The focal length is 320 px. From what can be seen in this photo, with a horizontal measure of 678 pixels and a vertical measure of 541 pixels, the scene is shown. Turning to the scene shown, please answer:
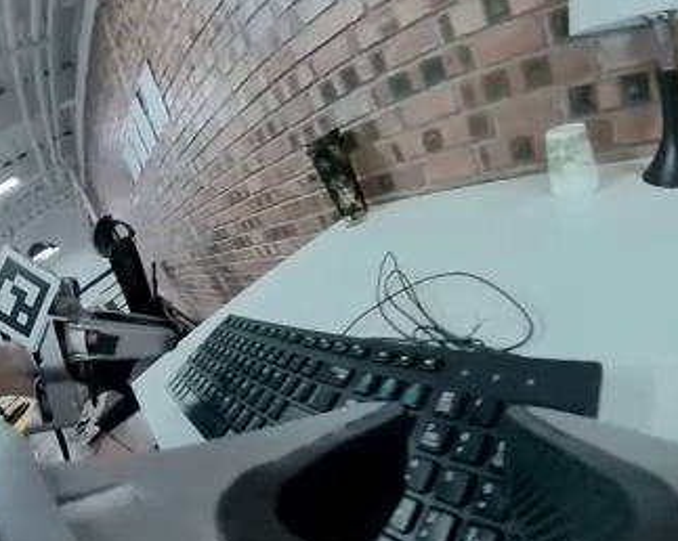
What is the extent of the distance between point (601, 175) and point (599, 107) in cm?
11.1

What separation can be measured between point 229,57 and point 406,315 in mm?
942

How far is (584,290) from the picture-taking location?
0.194 m

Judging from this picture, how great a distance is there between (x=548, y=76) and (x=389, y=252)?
0.372 metres

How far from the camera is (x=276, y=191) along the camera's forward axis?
103.7 centimetres

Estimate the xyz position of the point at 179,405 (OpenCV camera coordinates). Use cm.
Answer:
(-17.7, 14.2, 33.9)

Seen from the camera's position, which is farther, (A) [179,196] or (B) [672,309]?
(A) [179,196]

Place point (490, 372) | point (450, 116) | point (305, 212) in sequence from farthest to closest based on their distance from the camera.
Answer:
point (305, 212)
point (450, 116)
point (490, 372)

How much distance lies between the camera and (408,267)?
0.388 meters

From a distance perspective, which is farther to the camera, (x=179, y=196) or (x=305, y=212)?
(x=179, y=196)

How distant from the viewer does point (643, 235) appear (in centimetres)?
19.6

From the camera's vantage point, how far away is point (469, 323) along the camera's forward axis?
23.9 centimetres

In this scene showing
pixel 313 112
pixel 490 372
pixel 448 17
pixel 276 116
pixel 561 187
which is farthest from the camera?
pixel 276 116

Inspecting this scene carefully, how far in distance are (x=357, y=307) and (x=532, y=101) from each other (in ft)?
1.369

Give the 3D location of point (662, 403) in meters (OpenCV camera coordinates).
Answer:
(0.154, 0.074, 0.098)

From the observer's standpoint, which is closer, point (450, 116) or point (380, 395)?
point (380, 395)

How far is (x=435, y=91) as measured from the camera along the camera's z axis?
505 mm

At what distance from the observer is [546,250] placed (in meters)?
0.265

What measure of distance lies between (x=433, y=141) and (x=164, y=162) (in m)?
1.539

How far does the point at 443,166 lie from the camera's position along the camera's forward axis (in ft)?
1.905

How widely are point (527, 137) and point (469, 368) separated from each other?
453 millimetres

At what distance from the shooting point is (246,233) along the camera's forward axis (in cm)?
134.9

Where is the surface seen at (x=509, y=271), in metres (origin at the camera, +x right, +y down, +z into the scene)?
(0.160, 0.003, 0.271)
